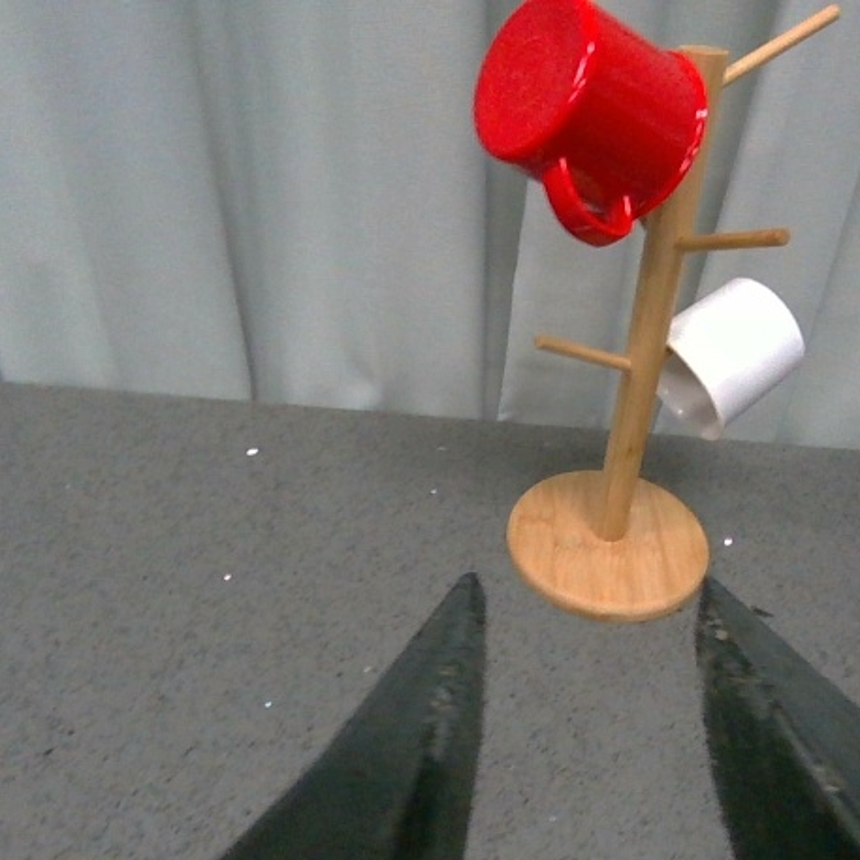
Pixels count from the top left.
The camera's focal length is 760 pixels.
Do you know how wide the cup seen at (x=734, y=343) is in mm? Digits only.
Answer:
62
Which one is more distant from the lens: the cup seen at (x=734, y=343) or the red mug?
Answer:
cup
I'd like the real length of the cup seen at (x=734, y=343), please. In mm, please. Digits only.
Answer:
91
